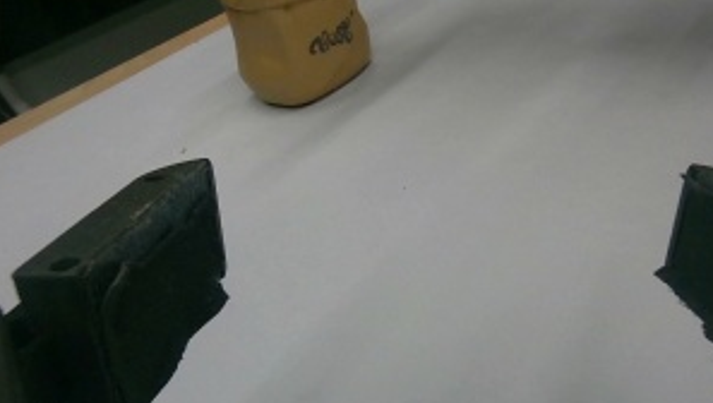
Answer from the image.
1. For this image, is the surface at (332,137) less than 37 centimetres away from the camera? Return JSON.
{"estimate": true}
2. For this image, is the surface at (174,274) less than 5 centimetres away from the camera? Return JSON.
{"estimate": false}
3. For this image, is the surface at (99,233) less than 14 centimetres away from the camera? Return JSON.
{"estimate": true}
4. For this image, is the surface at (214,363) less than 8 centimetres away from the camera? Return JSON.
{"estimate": false}
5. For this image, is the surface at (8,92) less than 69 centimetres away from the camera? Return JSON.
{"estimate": false}
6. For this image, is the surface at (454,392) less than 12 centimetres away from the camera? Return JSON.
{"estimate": false}
